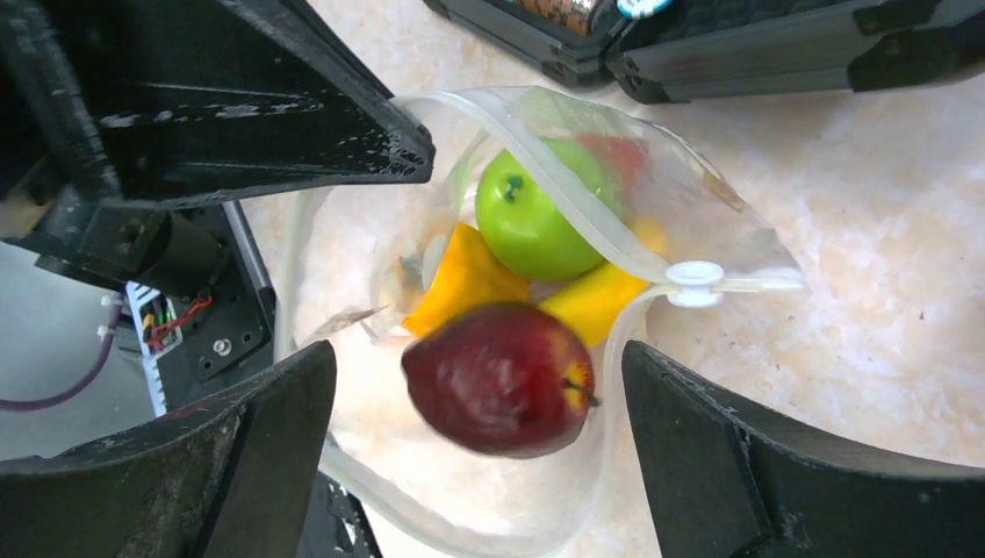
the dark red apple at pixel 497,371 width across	8.1 cm
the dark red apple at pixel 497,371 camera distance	20.4 cm
